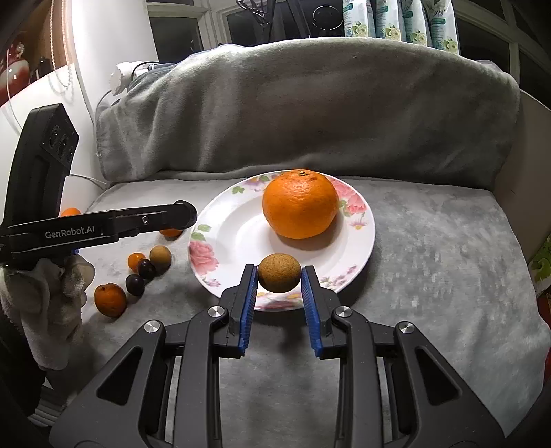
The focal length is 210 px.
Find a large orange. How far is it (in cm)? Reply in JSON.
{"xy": [300, 209], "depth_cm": 17.7}
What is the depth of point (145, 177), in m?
0.400
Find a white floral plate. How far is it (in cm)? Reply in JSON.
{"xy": [227, 234], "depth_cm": 22.5}
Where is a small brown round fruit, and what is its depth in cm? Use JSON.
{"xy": [279, 277], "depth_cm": 11.5}
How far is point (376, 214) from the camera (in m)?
0.222
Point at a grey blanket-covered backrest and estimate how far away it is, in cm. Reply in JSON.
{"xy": [310, 114], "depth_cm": 24.6}
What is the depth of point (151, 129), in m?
0.310
